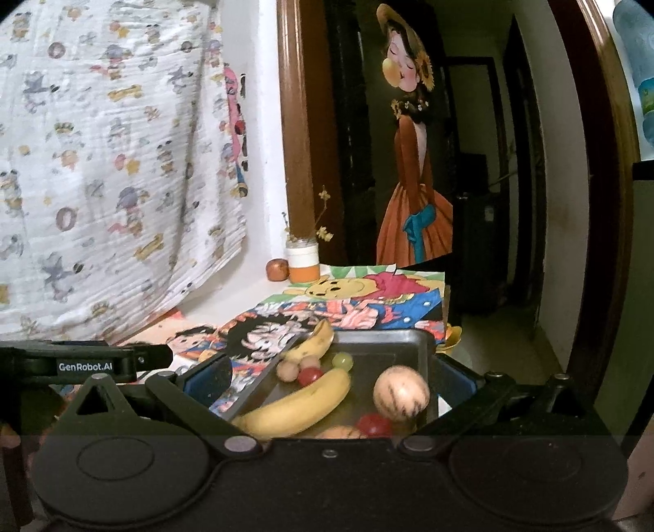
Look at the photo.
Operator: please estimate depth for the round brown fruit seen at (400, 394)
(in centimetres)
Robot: Roughly 24.6 centimetres.
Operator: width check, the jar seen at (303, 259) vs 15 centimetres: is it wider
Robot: No
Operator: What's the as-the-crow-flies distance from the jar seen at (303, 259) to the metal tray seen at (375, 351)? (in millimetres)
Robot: My estimate is 391 millimetres.
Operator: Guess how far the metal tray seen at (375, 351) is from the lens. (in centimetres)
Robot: Its depth is about 40.5 centimetres.
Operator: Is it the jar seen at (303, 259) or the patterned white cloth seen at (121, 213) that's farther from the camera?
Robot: the jar
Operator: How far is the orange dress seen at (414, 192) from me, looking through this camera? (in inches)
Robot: Roughly 46.9 inches from the viewpoint.
